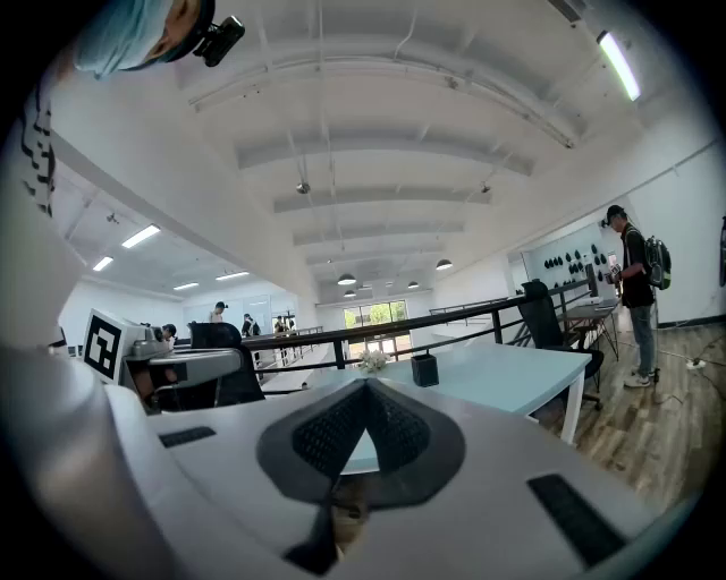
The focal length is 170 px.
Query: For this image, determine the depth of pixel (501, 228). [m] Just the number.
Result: 4.029
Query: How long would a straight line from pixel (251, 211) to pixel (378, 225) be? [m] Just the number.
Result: 3.559
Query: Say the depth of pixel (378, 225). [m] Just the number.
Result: 5.157
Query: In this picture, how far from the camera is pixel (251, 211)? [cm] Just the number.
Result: 281.4
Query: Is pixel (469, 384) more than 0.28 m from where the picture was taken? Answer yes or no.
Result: yes
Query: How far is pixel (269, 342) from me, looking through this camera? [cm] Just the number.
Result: 115.6
